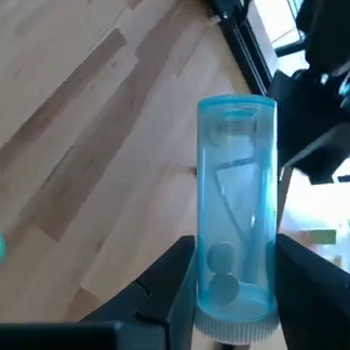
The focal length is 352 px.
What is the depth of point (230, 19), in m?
0.589
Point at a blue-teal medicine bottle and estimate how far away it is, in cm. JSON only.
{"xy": [235, 200], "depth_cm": 9.5}
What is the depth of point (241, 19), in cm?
61.4
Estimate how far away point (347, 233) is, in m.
0.419
